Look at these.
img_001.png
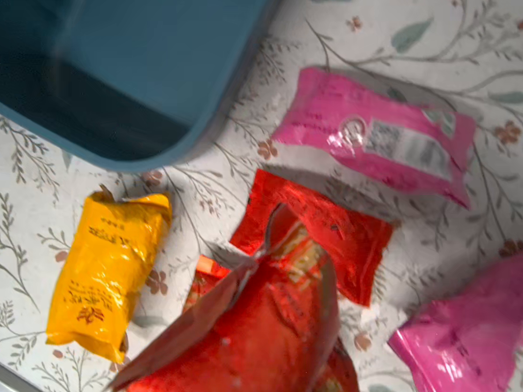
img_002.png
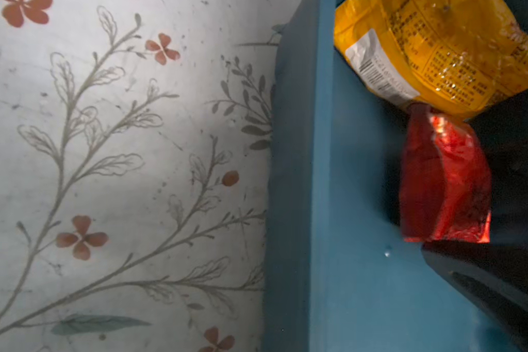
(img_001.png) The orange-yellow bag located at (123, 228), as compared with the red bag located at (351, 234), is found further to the left in the image.
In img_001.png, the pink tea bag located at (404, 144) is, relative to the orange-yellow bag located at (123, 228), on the right.
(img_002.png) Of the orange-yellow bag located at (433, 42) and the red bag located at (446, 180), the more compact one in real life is the red bag.
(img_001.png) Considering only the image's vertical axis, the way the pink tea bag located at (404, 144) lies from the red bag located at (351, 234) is up.
